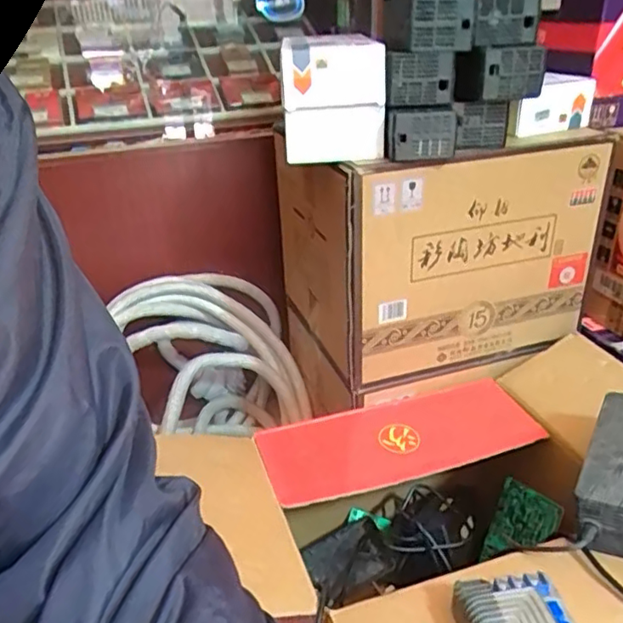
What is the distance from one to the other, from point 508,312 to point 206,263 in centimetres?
53.8

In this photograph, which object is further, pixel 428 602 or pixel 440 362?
pixel 440 362

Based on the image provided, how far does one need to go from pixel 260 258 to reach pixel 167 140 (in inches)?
10.16

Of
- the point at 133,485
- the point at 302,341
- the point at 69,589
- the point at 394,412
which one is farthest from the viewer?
the point at 302,341

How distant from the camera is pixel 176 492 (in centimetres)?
31.2

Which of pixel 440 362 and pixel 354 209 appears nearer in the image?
pixel 354 209

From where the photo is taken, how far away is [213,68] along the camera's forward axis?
3.460ft

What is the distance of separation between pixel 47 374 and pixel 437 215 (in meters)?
0.575

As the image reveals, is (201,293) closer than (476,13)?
No

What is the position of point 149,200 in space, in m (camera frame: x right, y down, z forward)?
(-0.287, -0.197, 1.039)

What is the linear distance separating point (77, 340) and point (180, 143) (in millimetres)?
802

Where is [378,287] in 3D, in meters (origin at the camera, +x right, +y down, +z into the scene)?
(0.085, -0.030, 0.747)

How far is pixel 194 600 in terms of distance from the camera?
26.7cm

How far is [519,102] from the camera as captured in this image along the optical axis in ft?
2.189

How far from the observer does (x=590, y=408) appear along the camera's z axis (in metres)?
0.781

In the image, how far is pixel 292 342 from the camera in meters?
1.070

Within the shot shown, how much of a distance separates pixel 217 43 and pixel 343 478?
2.714ft

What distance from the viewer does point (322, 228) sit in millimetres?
806

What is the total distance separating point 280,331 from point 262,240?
180 mm

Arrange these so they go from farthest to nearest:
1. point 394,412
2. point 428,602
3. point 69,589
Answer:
point 394,412 → point 428,602 → point 69,589

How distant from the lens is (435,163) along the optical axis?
0.681 meters

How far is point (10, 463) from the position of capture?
0.765 ft

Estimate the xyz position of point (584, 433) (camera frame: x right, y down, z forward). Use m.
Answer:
(0.355, 0.159, 0.764)
